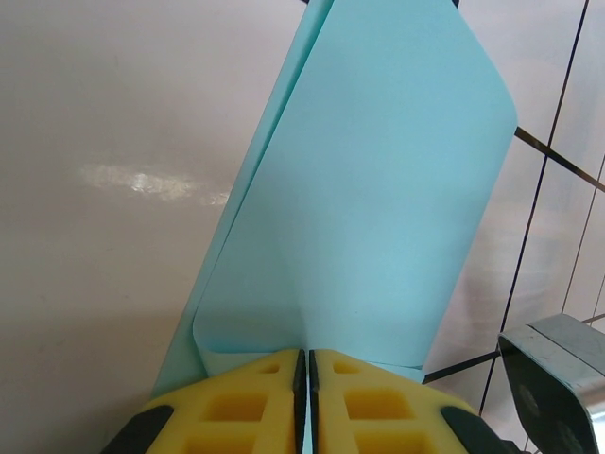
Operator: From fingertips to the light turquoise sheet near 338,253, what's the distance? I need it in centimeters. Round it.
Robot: about 3 cm
